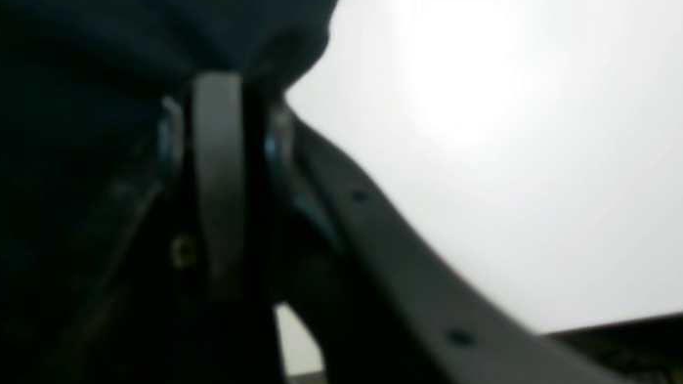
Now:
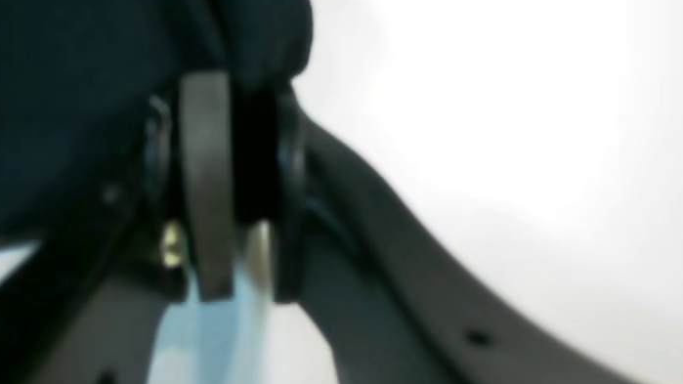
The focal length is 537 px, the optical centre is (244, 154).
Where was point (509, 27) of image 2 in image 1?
out of view
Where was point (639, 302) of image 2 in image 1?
out of view
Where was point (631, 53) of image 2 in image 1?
out of view
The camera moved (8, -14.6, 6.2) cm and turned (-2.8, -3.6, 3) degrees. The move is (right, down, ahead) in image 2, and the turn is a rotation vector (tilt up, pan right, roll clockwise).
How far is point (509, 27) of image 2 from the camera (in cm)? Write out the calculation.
Match in image 1: out of view, so can't triangulate
Estimated depth ~ 12.4 cm
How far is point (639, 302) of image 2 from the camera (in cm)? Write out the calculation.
Match in image 1: out of view, so can't triangulate
Estimated depth ~ 12.5 cm
